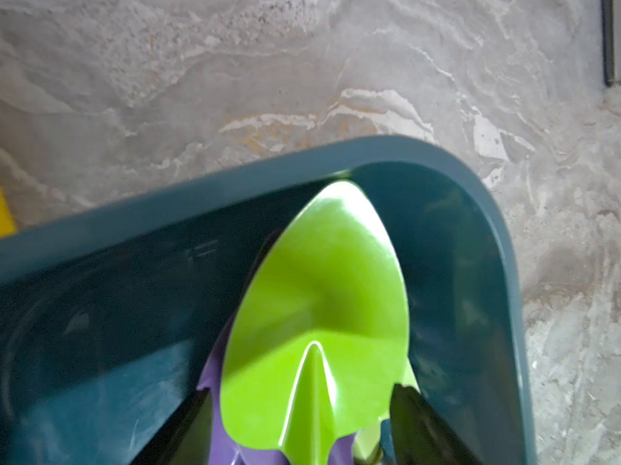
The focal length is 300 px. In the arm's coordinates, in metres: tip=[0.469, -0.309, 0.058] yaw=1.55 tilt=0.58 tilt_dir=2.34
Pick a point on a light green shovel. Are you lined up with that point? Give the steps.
Light green shovel: at (316, 347)
Where the gripper would land: (286, 376)
Offset right in the picture ≈ 0.011 m
Offset up in the picture ≈ 0.009 m
Picture right, in the arm's axes = (cos(yaw), sin(yaw)) = (cos(1.55), sin(1.55)) = (0.021, 1.000)
Picture up, in the arm's axes = (-sin(yaw), cos(yaw)) = (-1.000, 0.021)
Move = offset right * picture right + offset up * picture up = 0.011 * (0.021, 1.000) + 0.009 * (-1.000, 0.021) = (-0.009, 0.011) m
New position = tip + move = (0.469, -0.309) + (-0.009, 0.011) = (0.460, -0.298) m
Length of the move = sqrt((-0.009)^2 + 0.011^2) = 0.014 m
Lined up (within 0.02 m)? 0.014 < 0.02, so yes
